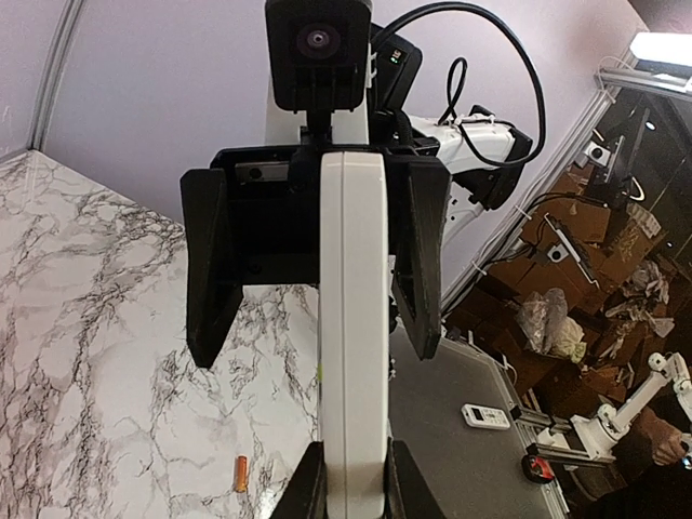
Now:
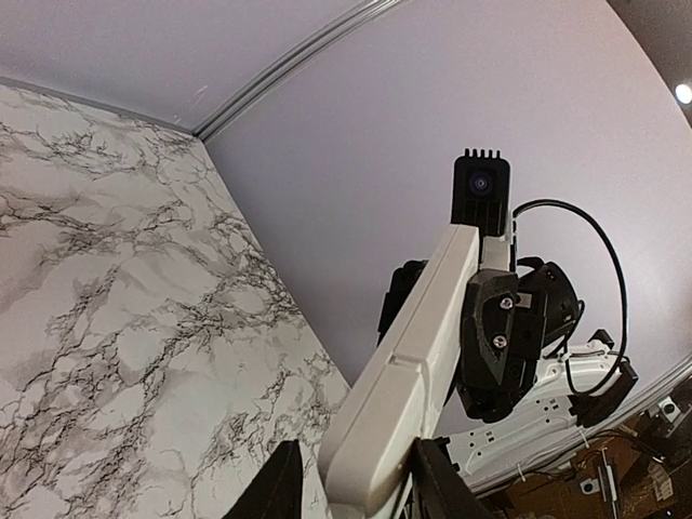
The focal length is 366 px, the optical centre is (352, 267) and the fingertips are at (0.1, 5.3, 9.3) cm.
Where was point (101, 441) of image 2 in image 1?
[66, 447]
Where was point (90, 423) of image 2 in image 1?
[51, 439]
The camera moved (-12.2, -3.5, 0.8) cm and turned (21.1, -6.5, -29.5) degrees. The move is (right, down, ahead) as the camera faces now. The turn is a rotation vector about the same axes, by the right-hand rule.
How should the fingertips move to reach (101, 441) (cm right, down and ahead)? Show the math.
Match in image 1: (66, 447)
Lens distortion: too large to triangulate
Depth ≈ 22.3 cm
Right of the camera ≈ -20.3 cm
Down from the camera ≈ 14.1 cm
From the fingertips = (right, down, depth) − fingertips = (-20.3, 14.1, 22.3) − (0.1, 5.3, 9.3) = (-20.4, 8.8, 13.0) cm
If I closed now, would that point be between the fingertips? no
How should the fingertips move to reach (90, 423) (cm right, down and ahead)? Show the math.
Match in image 1: (51, 439)
Lens distortion: too large to triangulate
Depth ≈ 22.3 cm
Right of the camera ≈ -21.1 cm
Down from the camera ≈ 12.6 cm
From the fingertips = (right, down, depth) − fingertips = (-21.1, 12.6, 22.3) − (0.1, 5.3, 9.3) = (-21.2, 7.3, 13.0) cm
If I closed now, would that point be between the fingertips? no
